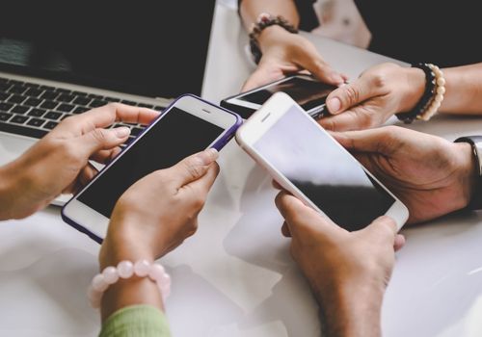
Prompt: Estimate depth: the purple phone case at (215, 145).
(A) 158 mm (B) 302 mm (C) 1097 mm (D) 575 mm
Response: D

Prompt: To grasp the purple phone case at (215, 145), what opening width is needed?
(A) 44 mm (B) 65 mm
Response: B

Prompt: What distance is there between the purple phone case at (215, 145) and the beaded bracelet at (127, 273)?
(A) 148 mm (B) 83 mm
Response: A

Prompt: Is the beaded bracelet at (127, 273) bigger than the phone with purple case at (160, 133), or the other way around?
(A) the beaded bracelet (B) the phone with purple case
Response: B

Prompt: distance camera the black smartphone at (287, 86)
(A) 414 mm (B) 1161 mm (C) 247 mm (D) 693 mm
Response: D

